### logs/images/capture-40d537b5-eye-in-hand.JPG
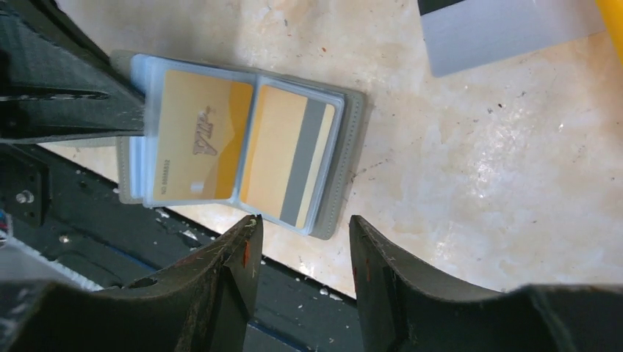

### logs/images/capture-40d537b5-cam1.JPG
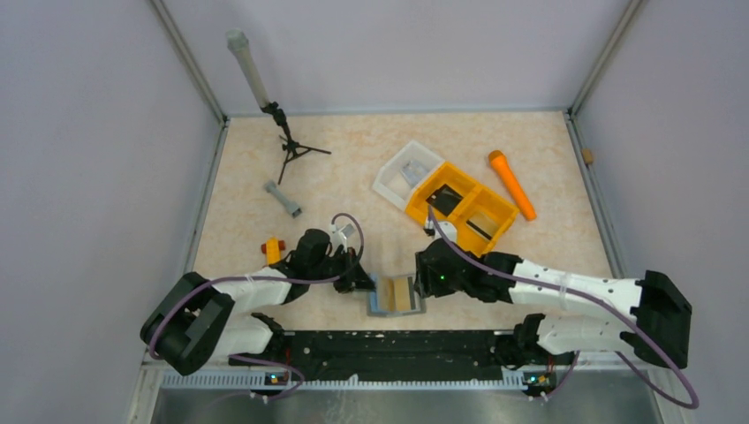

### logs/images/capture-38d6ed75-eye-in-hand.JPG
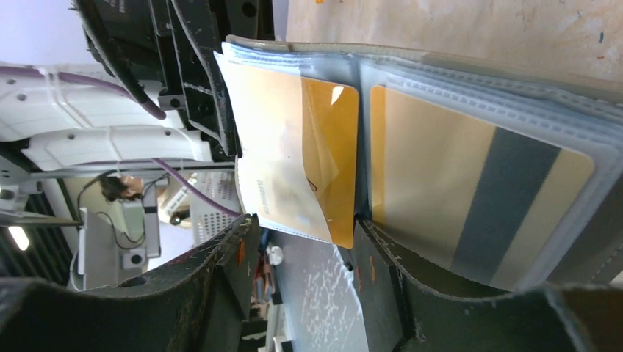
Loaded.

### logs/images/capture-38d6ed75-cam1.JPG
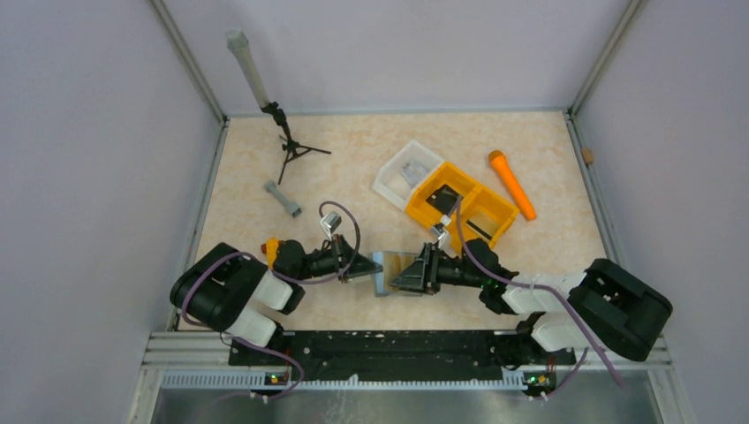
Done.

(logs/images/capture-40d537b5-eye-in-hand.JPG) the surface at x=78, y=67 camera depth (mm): 162
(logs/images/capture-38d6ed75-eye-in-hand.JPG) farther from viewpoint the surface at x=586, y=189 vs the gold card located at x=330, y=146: gold card located at x=330, y=146
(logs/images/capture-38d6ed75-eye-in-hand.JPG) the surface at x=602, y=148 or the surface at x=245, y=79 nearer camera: surface at x=602, y=148
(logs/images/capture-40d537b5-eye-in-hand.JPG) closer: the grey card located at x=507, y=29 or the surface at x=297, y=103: grey card located at x=507, y=29
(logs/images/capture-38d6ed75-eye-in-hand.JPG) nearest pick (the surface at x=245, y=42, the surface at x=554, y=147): surface at x=554, y=147
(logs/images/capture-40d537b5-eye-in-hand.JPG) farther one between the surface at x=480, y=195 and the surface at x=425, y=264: surface at x=480, y=195
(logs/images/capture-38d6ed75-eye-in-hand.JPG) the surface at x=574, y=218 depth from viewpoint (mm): 80
